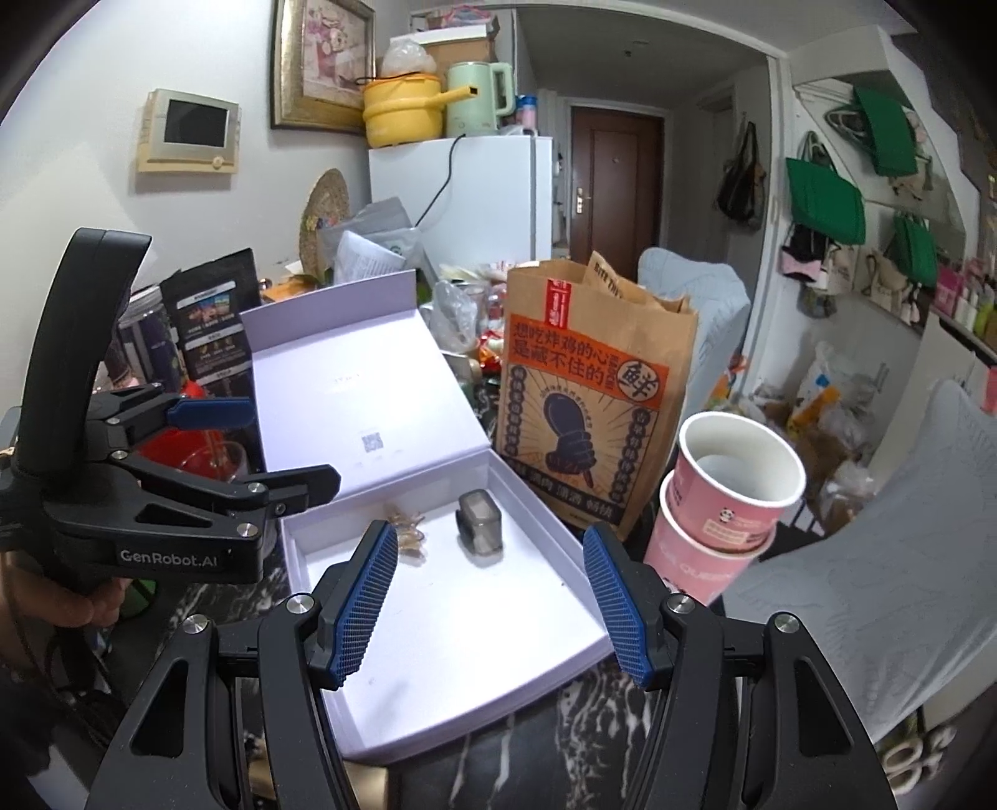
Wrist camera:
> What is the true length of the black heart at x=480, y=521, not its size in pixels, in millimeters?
It comes to about 66 mm.
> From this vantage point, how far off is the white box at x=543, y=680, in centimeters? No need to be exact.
About 21 cm.
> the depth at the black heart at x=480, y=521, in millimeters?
Roughly 326 mm.
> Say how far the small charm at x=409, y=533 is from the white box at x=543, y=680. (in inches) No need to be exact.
7 in
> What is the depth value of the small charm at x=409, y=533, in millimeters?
333 mm, roughly.
